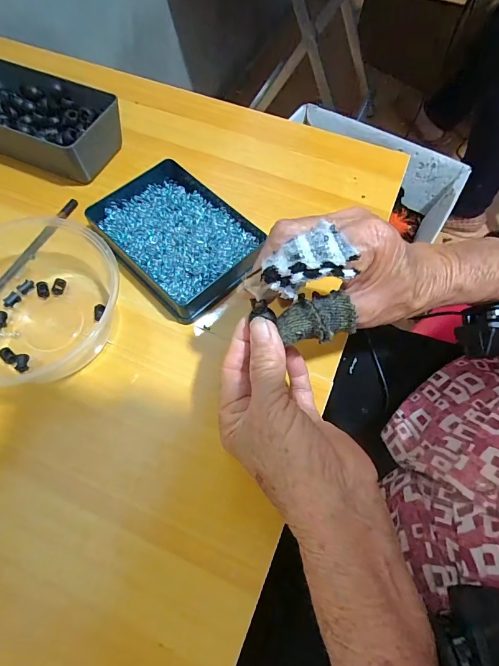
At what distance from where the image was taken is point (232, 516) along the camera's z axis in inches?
10.31

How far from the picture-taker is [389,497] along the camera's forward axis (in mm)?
298

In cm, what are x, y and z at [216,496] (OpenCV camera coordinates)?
(-2.4, 12.0, 26.8)

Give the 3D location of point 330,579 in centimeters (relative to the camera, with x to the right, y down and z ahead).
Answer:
(3.9, 11.8, 17.5)

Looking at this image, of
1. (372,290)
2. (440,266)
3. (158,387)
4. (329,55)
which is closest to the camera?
(372,290)

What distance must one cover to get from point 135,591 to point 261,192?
37.1cm

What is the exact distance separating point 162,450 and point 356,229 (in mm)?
210

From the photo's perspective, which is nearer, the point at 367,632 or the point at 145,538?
the point at 367,632

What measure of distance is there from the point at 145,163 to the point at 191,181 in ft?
0.285

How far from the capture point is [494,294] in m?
0.264

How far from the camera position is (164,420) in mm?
292

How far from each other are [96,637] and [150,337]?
0.210 meters

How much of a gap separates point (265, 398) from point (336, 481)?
55mm

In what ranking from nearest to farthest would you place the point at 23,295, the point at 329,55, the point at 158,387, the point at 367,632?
the point at 367,632
the point at 158,387
the point at 23,295
the point at 329,55

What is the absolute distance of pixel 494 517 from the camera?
221 mm

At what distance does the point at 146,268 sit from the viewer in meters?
0.336

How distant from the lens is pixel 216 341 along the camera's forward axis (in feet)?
1.052

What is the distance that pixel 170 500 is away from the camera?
0.268m

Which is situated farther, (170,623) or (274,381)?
(170,623)

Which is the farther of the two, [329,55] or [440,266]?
[329,55]

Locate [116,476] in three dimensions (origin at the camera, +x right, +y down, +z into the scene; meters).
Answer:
(-0.100, 0.108, 0.275)

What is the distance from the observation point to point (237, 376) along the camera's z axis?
0.784 feet

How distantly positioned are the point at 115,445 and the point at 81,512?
0.163ft
